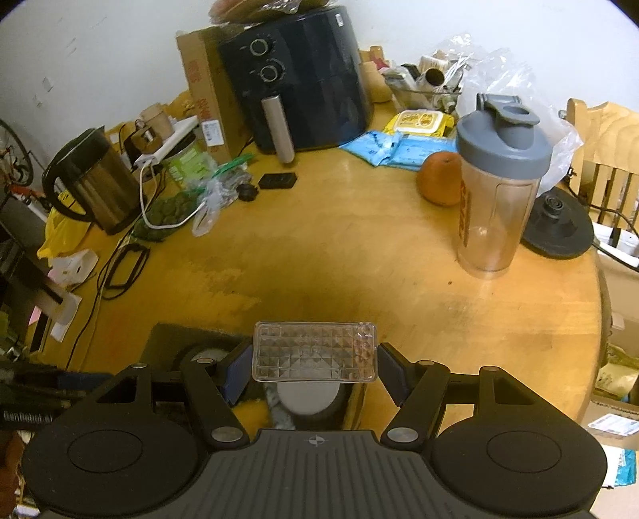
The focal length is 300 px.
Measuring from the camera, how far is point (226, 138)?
57.6 centimetres

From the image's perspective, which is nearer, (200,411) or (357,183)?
(200,411)

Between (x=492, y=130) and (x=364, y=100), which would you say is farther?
(x=364, y=100)

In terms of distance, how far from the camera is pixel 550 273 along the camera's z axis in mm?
289

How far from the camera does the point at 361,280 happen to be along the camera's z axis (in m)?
0.362

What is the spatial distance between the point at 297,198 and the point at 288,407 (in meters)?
0.361

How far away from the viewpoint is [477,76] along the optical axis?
1.049 feet

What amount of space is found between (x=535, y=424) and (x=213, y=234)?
0.514 m

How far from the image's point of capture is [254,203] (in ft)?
1.711

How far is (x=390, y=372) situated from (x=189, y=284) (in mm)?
400

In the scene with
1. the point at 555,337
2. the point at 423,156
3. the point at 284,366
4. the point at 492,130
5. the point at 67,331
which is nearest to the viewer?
the point at 284,366

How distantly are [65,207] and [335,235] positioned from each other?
64.7 centimetres

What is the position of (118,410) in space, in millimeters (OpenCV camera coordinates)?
(-48, 32, 56)

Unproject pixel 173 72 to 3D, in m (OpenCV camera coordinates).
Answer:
(-0.520, -0.748, 0.811)

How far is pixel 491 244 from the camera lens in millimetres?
270

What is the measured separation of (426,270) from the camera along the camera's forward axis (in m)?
0.345

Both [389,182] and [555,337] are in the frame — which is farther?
[389,182]

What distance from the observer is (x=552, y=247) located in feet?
0.954

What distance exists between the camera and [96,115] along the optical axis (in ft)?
3.245

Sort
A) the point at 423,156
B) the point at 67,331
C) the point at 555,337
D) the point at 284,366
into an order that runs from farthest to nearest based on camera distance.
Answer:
the point at 67,331
the point at 423,156
the point at 555,337
the point at 284,366

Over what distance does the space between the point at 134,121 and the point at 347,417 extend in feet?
4.508

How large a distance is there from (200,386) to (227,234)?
43.8 cm

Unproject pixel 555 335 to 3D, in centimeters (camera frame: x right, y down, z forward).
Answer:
(26.3, 6.4, 24.7)
